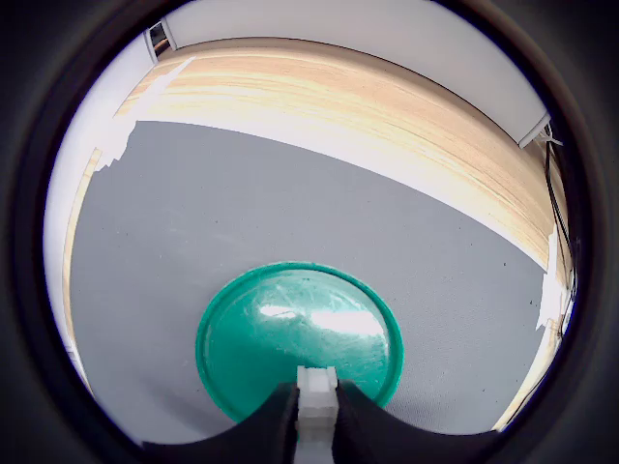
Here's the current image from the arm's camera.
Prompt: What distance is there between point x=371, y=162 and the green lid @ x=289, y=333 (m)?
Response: about 0.082 m

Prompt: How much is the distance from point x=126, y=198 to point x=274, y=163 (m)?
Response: about 0.092 m

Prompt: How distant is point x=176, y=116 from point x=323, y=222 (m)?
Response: about 0.114 m

